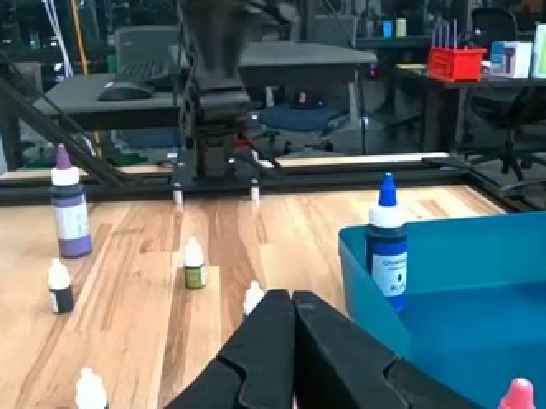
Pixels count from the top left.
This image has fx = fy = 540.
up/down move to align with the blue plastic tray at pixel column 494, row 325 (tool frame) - 17.6 cm down.
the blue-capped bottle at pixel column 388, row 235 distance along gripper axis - 30.1 cm.
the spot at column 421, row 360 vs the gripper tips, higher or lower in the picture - Lower.
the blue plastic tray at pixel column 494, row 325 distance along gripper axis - 28.0 cm.
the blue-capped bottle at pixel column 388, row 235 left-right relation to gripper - Right.
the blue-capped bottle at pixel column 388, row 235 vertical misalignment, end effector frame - 10.5 cm down.
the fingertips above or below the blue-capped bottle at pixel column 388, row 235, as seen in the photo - Below.
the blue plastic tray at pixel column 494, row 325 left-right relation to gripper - Right.
